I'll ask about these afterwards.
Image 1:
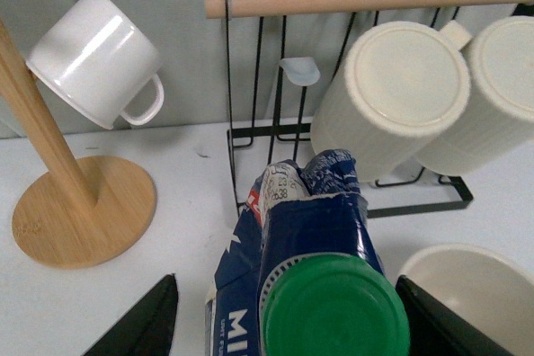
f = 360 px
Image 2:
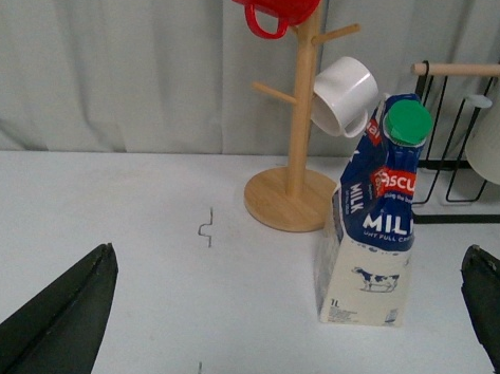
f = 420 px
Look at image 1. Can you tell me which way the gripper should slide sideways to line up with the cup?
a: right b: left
b
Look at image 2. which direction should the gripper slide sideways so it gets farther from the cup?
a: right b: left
b
